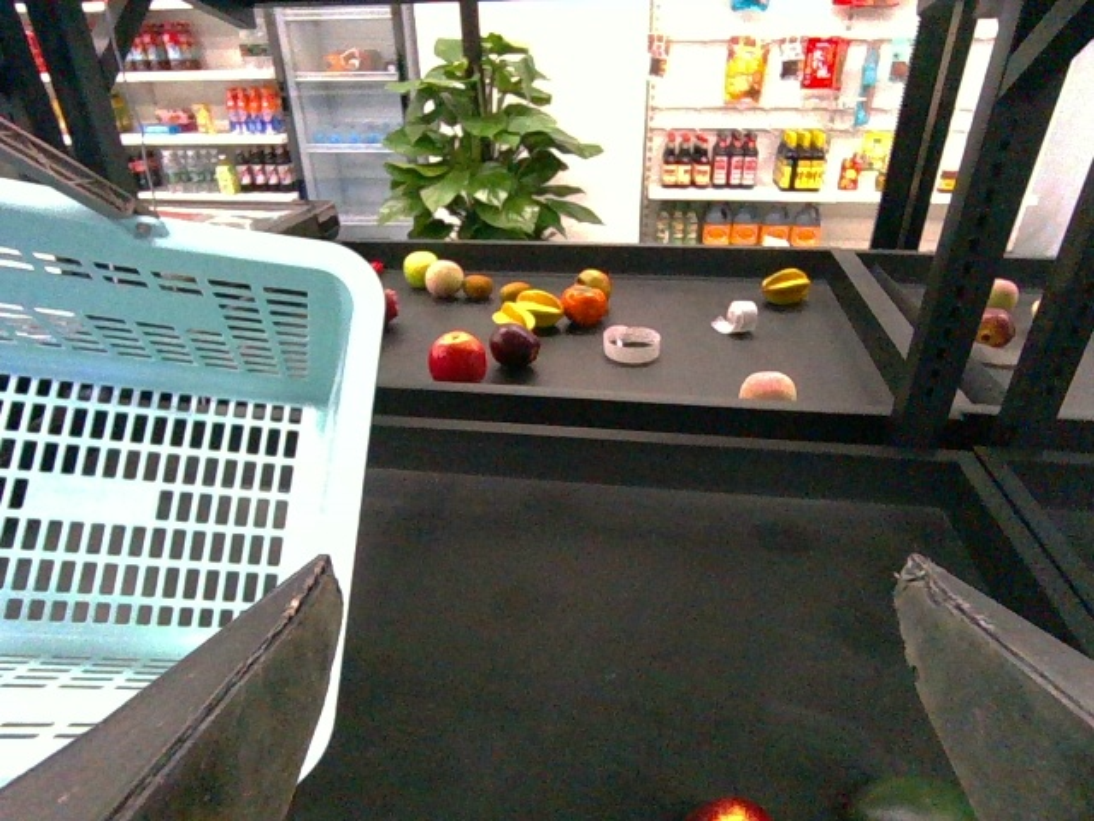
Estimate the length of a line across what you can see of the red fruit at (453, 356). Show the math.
Real size ≈ 9.1 cm
Opposite edges: (429, 356), (486, 356)
Size in the image = 486 - 429 = 57 px
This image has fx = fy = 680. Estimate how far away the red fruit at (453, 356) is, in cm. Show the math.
Distance from the camera = focal length · real size / size in the image = 680 · 9.1 / 57 = 108.6 cm
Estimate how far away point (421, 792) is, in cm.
52.5
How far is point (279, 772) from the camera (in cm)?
8.2
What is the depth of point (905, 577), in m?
0.096
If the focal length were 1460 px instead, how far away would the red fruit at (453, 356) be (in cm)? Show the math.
Distance from the camera = focal length · real size / size in the image = 1460 · 9.1 / 57 = 233.1 cm
